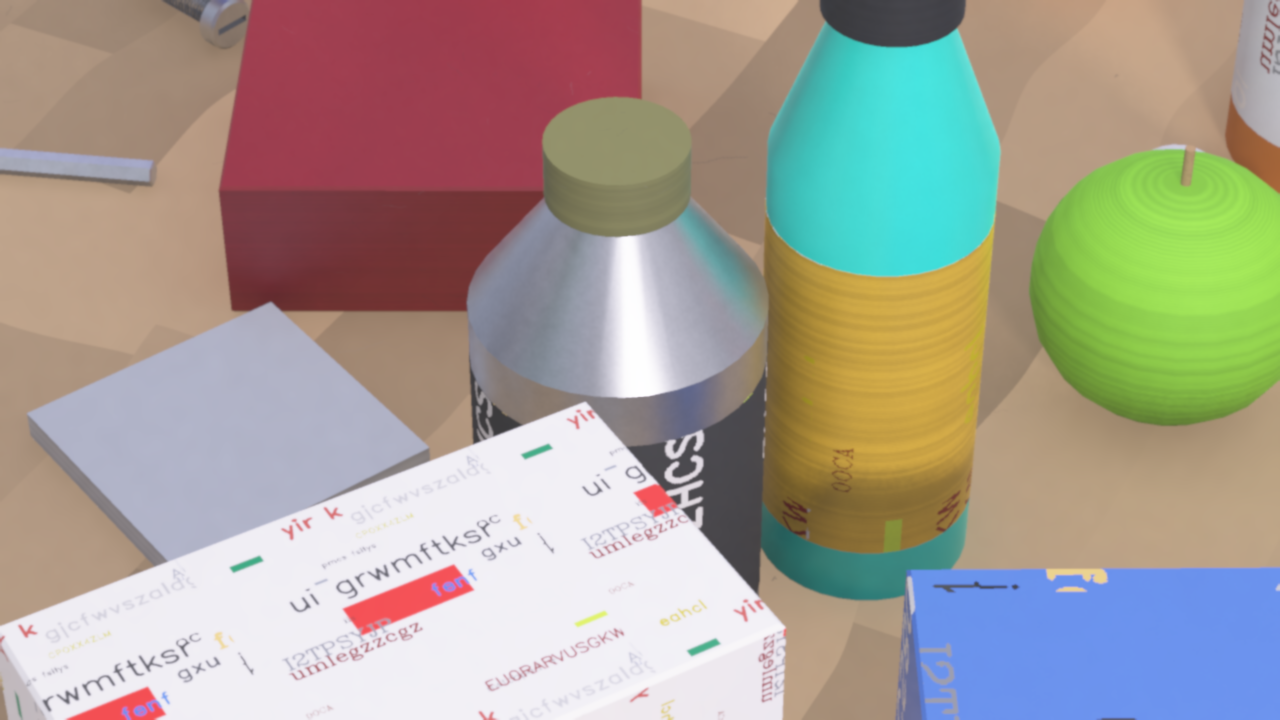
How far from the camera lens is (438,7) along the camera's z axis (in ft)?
2.766

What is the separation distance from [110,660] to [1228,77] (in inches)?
18.99

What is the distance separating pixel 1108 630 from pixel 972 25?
0.313 metres

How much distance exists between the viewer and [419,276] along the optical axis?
0.800 meters

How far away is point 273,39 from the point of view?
0.832 m

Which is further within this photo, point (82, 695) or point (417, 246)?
point (417, 246)

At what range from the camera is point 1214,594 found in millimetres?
640

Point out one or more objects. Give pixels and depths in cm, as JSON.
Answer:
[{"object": "tile", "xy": [223, 436], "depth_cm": 76.0}]

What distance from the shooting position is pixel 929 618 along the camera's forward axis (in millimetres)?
635

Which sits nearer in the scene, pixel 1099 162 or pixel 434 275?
pixel 434 275

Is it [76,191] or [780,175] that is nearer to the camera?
[780,175]

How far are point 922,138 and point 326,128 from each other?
0.203 meters

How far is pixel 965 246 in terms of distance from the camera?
26.37 inches

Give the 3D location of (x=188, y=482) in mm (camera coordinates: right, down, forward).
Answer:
(-106, 29, 748)

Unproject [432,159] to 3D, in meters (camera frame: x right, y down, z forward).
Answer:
(-0.052, -0.050, 0.791)

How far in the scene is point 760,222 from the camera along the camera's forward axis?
2.745 ft

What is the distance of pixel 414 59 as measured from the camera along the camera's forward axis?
824 mm

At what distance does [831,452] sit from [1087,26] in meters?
0.251
